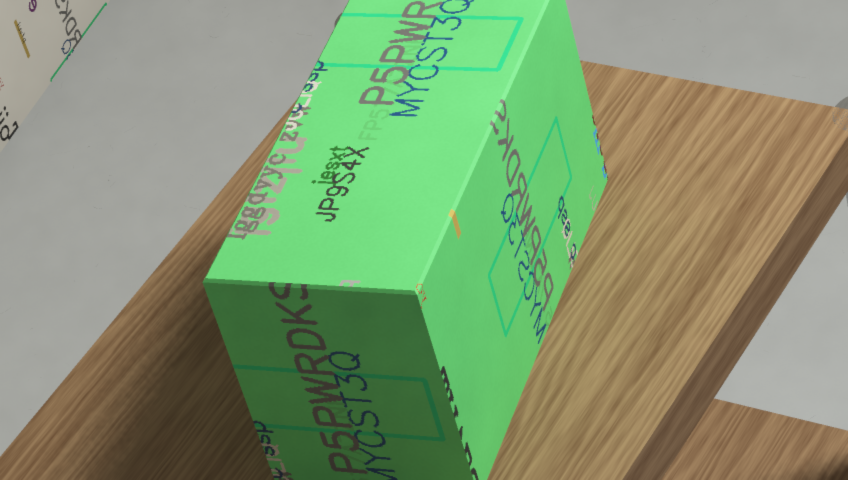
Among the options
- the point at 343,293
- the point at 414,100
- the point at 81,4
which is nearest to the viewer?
the point at 343,293

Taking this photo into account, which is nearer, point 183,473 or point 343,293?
point 343,293

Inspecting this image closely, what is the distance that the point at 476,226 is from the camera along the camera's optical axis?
802 millimetres

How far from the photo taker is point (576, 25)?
1930 mm

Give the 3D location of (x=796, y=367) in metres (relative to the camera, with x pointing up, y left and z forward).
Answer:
(-0.069, -0.201, 1.660)

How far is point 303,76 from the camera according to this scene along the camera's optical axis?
76.91 inches

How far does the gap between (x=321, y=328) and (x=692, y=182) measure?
0.153 metres

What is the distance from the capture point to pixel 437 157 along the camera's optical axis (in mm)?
804

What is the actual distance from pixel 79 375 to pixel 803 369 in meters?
0.827

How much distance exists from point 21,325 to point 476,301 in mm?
1058

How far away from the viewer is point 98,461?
0.859 m

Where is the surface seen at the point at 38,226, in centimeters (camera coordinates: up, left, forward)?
(0.8, 23.8, 189.9)

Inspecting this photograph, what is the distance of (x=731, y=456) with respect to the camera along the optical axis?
39.53 inches

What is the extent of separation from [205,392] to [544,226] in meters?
0.108

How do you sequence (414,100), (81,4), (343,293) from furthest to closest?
(81,4), (414,100), (343,293)

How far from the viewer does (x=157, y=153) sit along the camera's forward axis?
1927mm

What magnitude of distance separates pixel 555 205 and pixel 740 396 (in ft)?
2.660

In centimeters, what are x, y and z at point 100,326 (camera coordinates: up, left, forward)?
(-5.1, 19.1, 181.5)

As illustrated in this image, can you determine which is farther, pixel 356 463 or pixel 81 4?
pixel 81 4

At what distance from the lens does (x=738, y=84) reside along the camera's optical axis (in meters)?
1.850

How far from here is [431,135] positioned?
2.663 feet

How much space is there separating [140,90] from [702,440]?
1020 millimetres

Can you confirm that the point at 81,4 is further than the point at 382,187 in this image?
Yes
